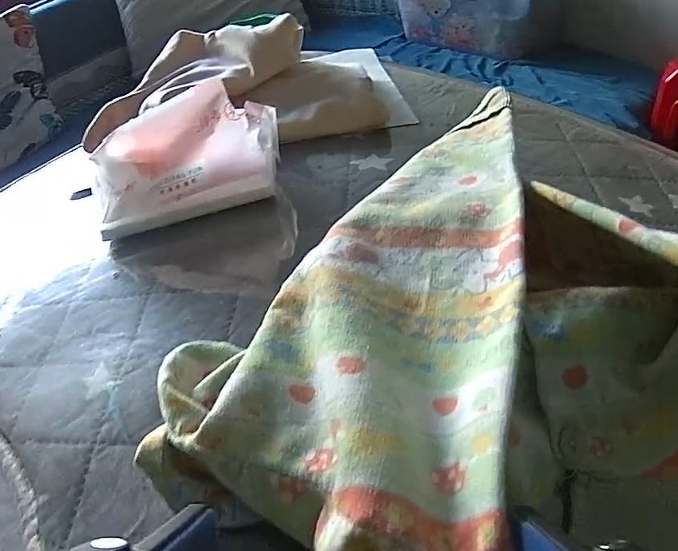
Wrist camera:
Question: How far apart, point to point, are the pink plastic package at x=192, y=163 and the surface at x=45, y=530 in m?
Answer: 0.228

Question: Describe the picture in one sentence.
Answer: A colourful patterned cloth stands in a peak on a grey quilted surface with a clear glossy cover, with a pink and white plastic package and a beige cloth item behind it.

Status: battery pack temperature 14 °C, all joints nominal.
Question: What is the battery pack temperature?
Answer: The battery pack temperature is 14 °C.

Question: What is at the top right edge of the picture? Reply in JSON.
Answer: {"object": "red object, partly out of view"}

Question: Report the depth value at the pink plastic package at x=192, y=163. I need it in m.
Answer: 0.354

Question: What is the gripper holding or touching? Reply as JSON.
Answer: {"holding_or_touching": "patterned cloth"}

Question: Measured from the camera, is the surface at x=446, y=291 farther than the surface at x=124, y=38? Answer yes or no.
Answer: No

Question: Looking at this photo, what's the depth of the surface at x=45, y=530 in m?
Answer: 0.209

